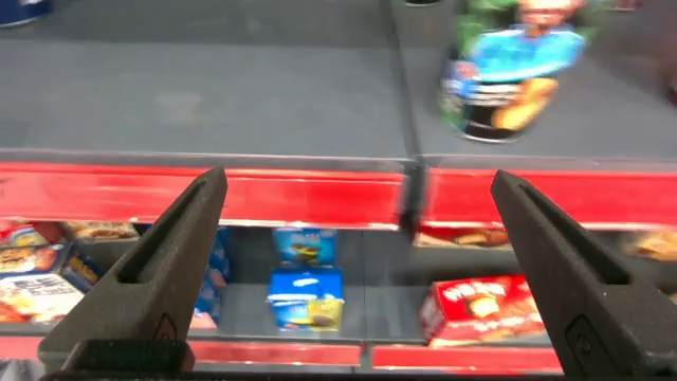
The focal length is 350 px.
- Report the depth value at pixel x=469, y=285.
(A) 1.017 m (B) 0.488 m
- B
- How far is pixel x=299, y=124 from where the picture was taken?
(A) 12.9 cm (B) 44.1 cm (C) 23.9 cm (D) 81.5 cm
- C
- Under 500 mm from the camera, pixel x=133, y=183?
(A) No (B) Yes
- B
